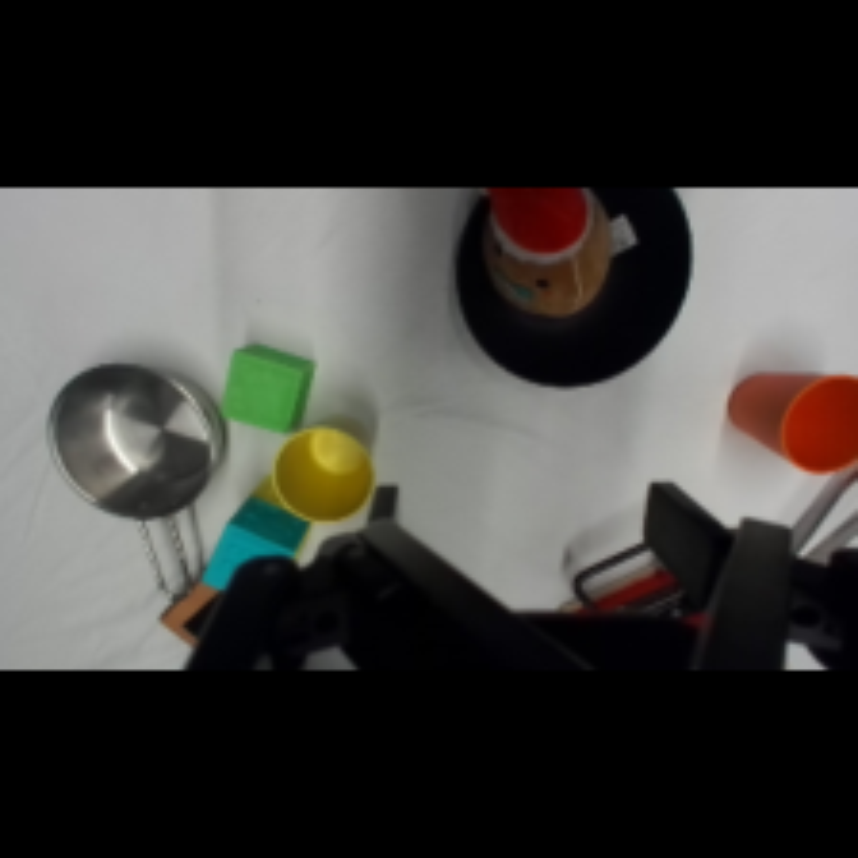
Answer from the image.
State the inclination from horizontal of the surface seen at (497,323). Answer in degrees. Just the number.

30

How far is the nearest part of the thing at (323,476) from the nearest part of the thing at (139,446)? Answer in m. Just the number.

0.06

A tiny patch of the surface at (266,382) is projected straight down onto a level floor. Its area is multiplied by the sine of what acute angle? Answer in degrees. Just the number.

89

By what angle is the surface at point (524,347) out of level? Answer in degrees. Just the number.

38

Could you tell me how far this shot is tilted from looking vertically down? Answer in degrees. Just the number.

13

